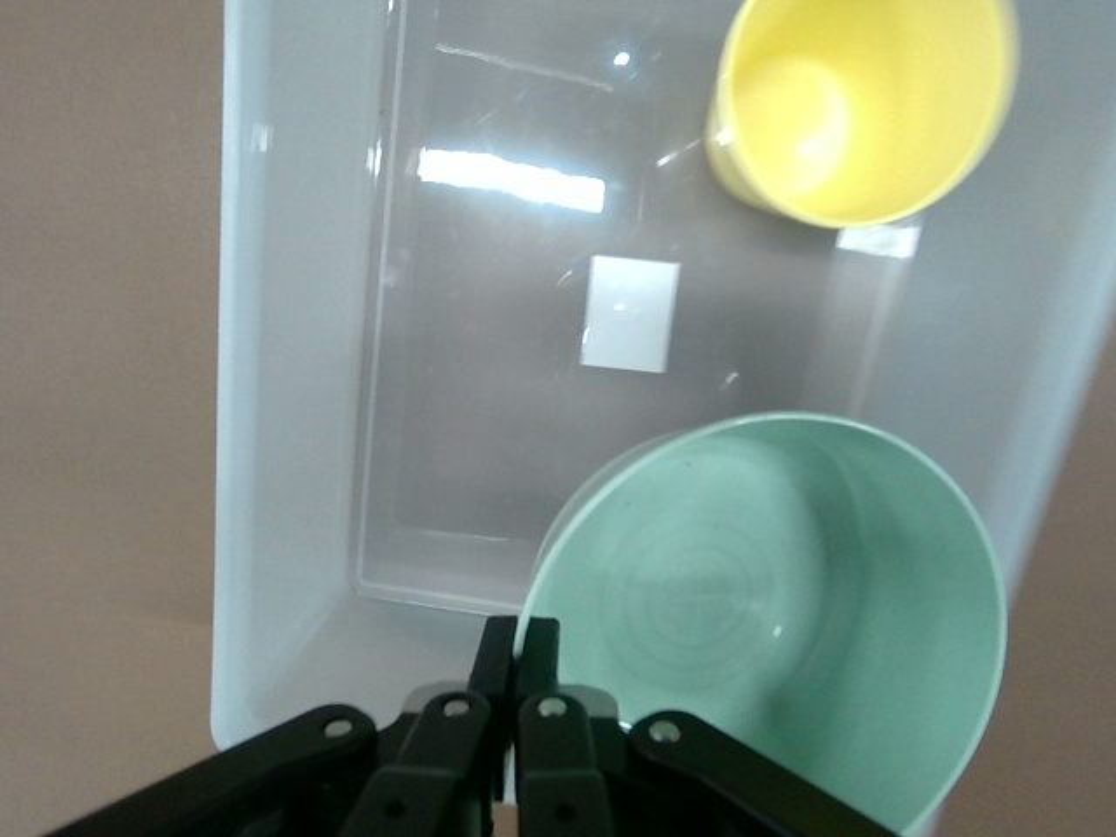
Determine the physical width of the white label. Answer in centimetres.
3.6 cm
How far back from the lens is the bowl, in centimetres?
19.6 cm
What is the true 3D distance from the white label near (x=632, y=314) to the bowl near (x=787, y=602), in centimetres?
13.6 cm
